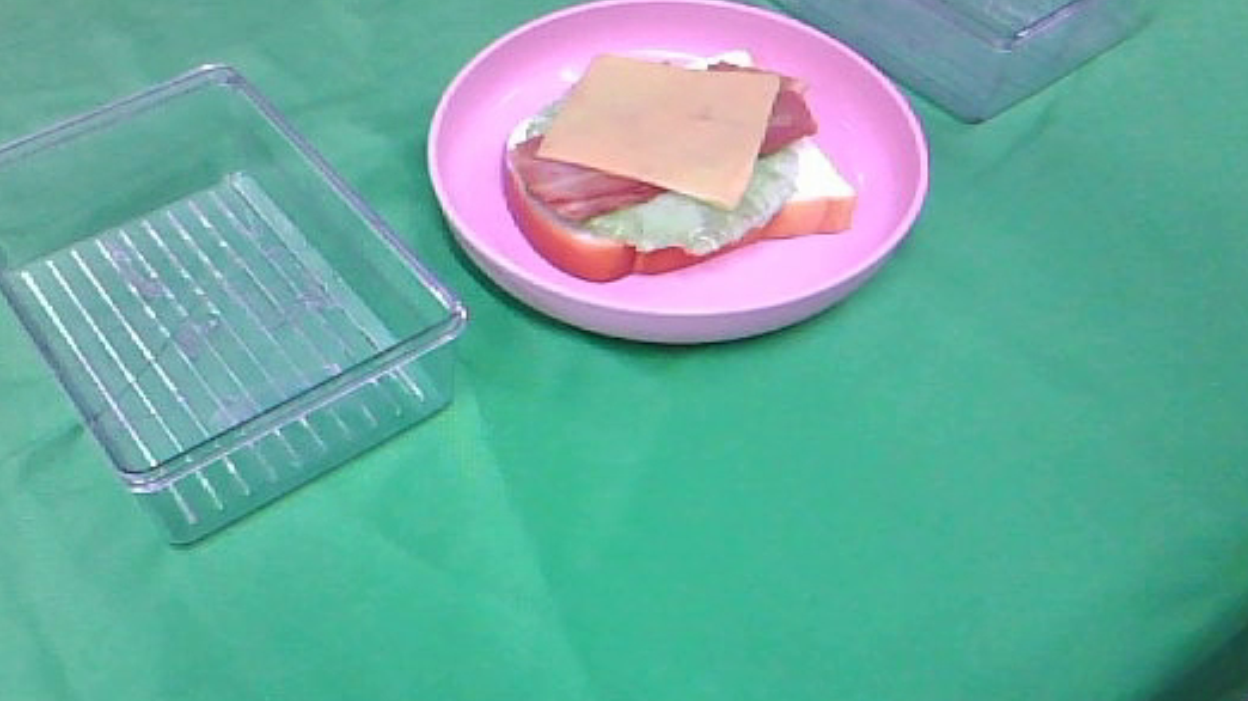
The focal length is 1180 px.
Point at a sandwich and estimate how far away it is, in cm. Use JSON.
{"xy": [665, 166], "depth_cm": 49.2}
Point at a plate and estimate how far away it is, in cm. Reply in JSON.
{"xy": [756, 290], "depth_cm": 48.8}
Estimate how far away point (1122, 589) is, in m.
0.411
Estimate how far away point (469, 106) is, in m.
0.534
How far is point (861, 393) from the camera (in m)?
0.461
